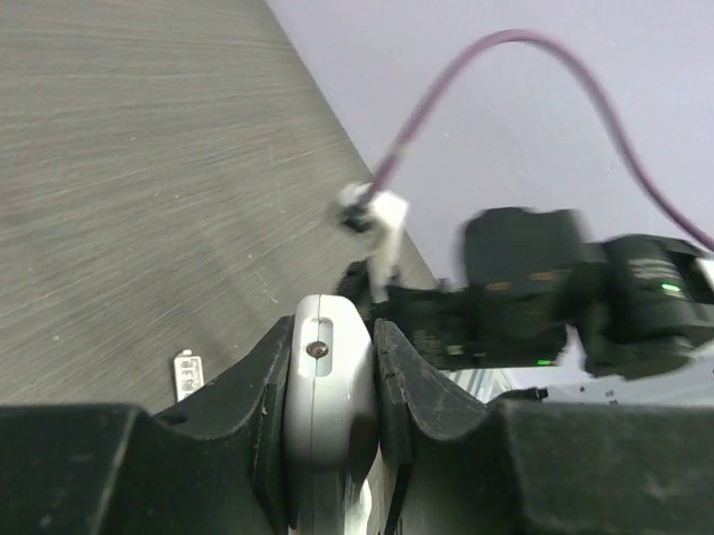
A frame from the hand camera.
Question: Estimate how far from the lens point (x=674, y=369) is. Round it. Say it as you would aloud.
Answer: Eleven inches.

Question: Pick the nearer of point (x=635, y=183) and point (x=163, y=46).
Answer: Point (x=163, y=46).

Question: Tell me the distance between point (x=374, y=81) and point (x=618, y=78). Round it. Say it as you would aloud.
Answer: Fourteen inches.

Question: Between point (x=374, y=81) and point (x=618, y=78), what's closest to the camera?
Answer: Point (x=618, y=78).

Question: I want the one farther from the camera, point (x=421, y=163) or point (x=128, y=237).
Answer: Point (x=421, y=163).

